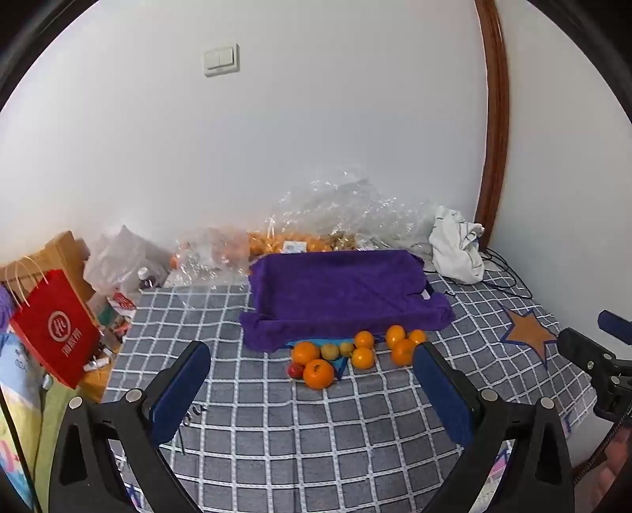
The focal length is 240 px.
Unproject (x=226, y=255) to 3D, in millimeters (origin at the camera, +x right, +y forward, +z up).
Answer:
(-189, 516, 41)

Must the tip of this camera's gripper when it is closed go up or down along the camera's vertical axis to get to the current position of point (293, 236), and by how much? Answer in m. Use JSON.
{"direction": "up", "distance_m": 0.129}

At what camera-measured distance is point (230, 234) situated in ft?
1.882

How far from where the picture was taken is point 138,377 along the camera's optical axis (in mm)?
293

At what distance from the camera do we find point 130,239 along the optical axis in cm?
49.6

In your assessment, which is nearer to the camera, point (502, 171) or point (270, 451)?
point (270, 451)

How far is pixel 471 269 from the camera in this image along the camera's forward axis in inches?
18.07

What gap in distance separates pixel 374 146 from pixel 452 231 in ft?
0.972

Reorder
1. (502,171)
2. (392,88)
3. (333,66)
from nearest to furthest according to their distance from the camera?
(333,66)
(392,88)
(502,171)

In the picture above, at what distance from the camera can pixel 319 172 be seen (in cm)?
59.0

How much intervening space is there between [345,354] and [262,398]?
13.7 centimetres

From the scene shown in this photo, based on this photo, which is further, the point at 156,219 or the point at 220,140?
the point at 156,219

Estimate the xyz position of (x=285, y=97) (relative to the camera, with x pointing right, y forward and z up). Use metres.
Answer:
(-0.064, 0.471, 0.427)

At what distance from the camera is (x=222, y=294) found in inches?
18.40

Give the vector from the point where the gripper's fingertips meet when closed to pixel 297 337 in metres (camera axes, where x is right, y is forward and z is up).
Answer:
(-0.023, 0.247, -0.067)

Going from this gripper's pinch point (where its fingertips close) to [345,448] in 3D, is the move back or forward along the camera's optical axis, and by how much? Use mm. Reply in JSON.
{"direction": "forward", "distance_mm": 105}

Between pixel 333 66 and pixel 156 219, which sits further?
pixel 156 219

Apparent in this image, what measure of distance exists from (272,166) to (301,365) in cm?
47.7

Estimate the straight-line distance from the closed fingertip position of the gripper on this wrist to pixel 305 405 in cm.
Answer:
20.8

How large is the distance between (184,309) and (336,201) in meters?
0.446

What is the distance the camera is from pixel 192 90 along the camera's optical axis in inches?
16.54

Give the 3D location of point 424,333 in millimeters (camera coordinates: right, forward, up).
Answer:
(183, 358, -97)

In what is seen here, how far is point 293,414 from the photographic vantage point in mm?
274

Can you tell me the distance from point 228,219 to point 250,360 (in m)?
0.424

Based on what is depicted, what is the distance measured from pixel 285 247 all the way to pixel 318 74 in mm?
450

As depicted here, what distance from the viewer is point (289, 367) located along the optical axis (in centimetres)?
32.2

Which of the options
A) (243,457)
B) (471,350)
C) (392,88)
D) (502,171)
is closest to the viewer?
(243,457)
